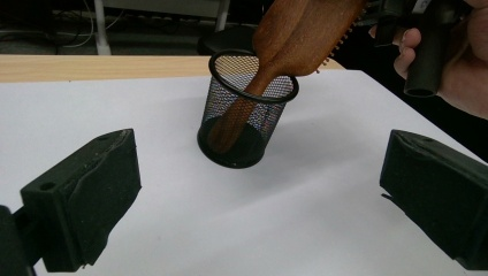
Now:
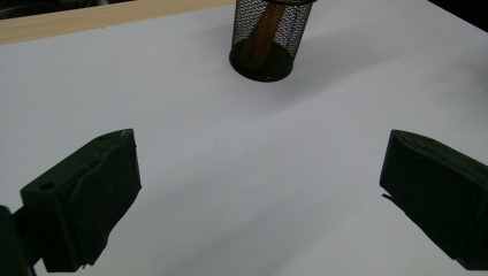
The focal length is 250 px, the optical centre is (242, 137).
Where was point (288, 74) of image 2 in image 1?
[257, 161]
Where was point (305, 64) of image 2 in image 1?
[277, 152]
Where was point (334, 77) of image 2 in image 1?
[305, 170]
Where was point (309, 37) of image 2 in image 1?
[284, 122]
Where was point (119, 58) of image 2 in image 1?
[75, 117]
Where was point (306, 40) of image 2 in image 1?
[281, 126]
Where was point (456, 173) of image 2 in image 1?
on the gripper
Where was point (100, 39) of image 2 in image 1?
[62, 93]
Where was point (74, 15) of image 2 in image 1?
[47, 61]
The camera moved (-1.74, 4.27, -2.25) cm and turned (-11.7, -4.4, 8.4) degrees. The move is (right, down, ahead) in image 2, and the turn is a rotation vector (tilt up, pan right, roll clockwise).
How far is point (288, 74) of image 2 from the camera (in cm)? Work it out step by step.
In image 1: (257, 161)
Lens distortion: small
Corrected for the turn = (257, 161) rotated by (11.7, 4.4, -8.4) degrees = (276, 106)
Disparity in y = 106 − 74 = 32 px
Pixels from centre = 106 − 137 = -31 px
Depth = (focal length × move down − pixels from centre × move ahead) ÷ disparity = (250 × 4.27 − (-31) × (-2.25)) ÷ 32 = (1067.5 − 69.75) ÷ 32 = 997.75 ÷ 32 = 31.2 cm
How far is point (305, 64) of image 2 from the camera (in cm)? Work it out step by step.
In image 1: (277, 152)
Lens distortion: small
Corrected for the turn = (277, 152) rotated by (11.7, 4.4, -8.4) degrees = (295, 94)
Disparity in y = 94 − 64 = 30 px
Pixels from centre = 94 − 137 = -43 px
Depth = (focal length × move down − pixels from centre × move ahead) ÷ disparity = (250 × 4.27 − (-43) × (-2.25)) ÷ 30 = (1067.5 − 96.75) ÷ 30 = 970.75 ÷ 30 = 32.4 cm
